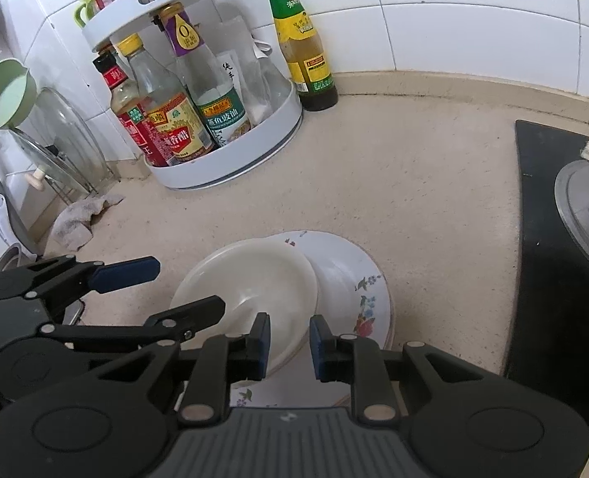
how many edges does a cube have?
twelve edges
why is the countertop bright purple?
it isn't purple, it's beige.
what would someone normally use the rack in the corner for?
it's normally used for keeping bottles and seasonings together and within reach.
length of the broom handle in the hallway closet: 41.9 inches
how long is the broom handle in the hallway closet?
the broom handle is 41.9 inches long.
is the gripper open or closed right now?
the gripper is open, with a gap between its fingers.
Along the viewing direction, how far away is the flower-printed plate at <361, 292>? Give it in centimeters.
23.7 centimeters
